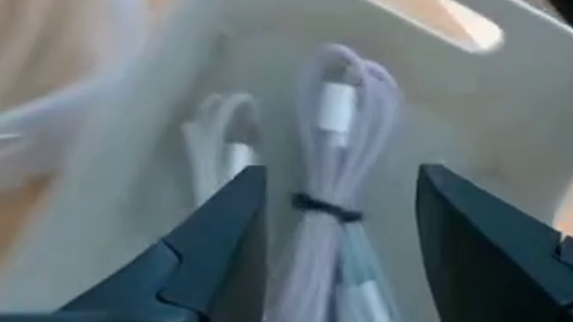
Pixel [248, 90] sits 23 centimeters from the camera.
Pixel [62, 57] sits 16 centimeters from the camera.
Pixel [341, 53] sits 20 centimeters from the camera.
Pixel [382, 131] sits 20 centimeters from the camera.
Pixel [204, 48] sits 21 centimeters from the camera.
